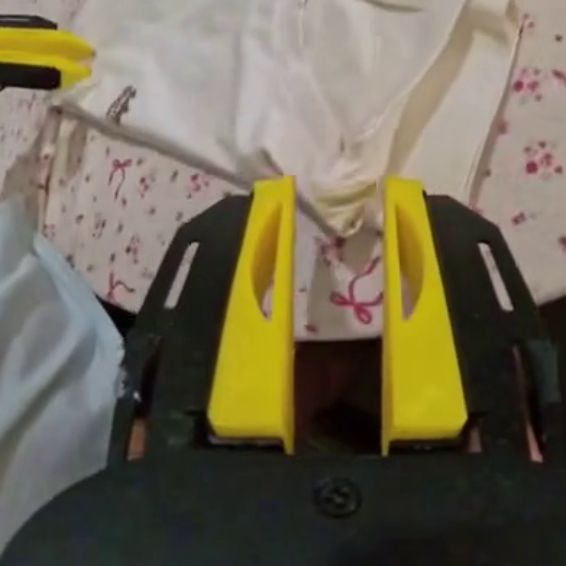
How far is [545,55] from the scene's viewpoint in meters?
0.134

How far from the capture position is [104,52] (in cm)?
28.4

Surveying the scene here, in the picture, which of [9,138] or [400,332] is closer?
[400,332]

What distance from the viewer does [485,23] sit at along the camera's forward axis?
0.140 m

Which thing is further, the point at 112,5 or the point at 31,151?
the point at 31,151

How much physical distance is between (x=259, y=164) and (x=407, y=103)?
77mm

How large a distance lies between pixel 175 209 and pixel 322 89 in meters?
0.112

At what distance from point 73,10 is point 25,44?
0.519ft

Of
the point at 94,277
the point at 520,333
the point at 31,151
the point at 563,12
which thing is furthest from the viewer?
the point at 31,151

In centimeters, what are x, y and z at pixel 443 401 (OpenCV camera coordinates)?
(2.6, 2.1, 6.5)

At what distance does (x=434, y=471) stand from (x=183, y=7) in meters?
0.300

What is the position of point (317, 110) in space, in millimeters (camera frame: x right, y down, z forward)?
(15, -80, 179)

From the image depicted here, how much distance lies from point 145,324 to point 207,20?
0.229 m

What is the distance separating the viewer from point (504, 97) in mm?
145

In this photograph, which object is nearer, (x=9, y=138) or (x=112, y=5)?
(x=112, y=5)

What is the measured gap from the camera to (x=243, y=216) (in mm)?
102

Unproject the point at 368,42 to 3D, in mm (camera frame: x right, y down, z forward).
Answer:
(40, -114, 168)

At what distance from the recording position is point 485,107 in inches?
5.73

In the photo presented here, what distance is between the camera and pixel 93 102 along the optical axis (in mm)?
280

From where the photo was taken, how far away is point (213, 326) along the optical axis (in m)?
0.081

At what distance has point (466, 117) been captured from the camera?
0.150 metres

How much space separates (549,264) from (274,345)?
0.124m

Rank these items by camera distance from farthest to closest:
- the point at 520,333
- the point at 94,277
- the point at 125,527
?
1. the point at 94,277
2. the point at 520,333
3. the point at 125,527
